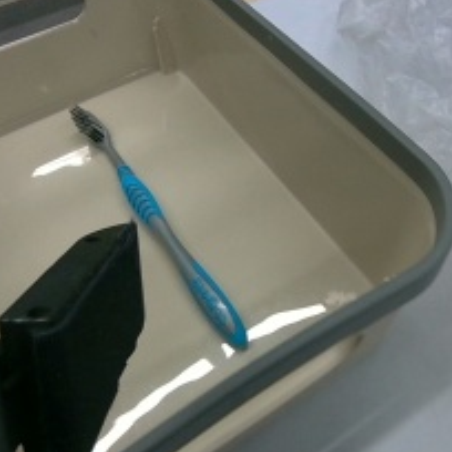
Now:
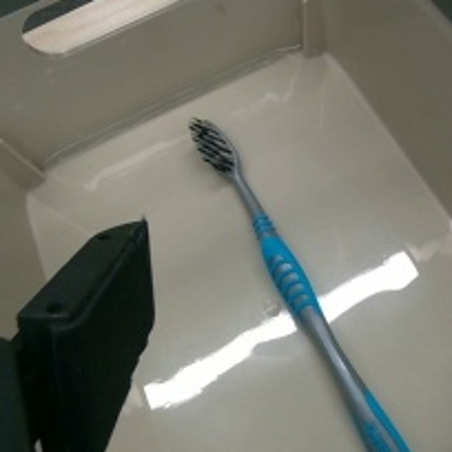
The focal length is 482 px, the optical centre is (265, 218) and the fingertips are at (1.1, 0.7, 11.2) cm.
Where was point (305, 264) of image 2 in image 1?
[155, 195]
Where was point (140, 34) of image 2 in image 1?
[32, 47]
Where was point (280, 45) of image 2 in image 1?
[142, 65]
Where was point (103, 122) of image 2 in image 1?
[3, 119]
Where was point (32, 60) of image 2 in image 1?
out of view
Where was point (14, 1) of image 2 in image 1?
out of view
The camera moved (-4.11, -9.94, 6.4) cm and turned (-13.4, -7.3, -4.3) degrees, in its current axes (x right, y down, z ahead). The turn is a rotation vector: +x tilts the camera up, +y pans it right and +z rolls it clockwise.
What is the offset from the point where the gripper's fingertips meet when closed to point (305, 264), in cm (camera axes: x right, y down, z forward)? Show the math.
In image 1: (155, 195)
Lens distortion: small
Without the rotation = (155, 195) rotated by (13.4, 7.3, 4.3) degrees = (222, 74)
Parallax in y = 74 - 264 = -190 px
Pixels from centre = 74 - 218 = -144 px
Depth = (focal length * move down - pixels from centre * move ahead) / parallax = (482 * (-9.94) - (-144) * 6.4) / (-190) = (-4791.08 - (-921.6)) / (-190) = -3869.48 / (-190) = 20.4 cm
Right of the camera = (x - centre x) * depth / focal length = (305 - 265) * 20.4 / 482 = 1.7 cm
Down from the camera = (y - centre y) * depth / focal length = (264 - 218) * 20.4 / 482 = 1.9 cm
Offset = (right, down, depth) - fingertips = (1.7, 1.9, 20.4) - (1.1, 0.7, 11.2) = (0.6, 1.2, 9.2) cm
Would closing now pinch that exact spot? no
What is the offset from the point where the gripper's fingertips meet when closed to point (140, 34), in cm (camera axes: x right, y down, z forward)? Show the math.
In image 1: (32, 47)
Lens distortion: small
Without the rotation = (32, 47) rotated by (13.4, 7.3, 4.3) degrees = (99, -97)
Parallax in y = -97 - 34 = -131 px
Pixels from centre = -97 - 218 = -315 px
Depth = (focal length * move down - pixels from centre * move ahead) / parallax = (482 * (-9.94) - (-315) * 6.4) / (-131) = (-4791.08 - (-2016)) / (-131) = -2775.08 / (-131) = 21.2 cm
Right of the camera = (x - centre x) * depth / focal length = (140 - 265) * 21.2 / 482 = -5.5 cm
Down from the camera = (y - centre y) * depth / focal length = (34 - 218) * 21.2 / 482 = -8.1 cm
Offset = (right, down, depth) - fingertips = (-5.5, -8.1, 21.2) - (1.1, 0.7, 11.2) = (-6.6, -8.8, 10.0) cm
Would closing now pinch that exact spot? no
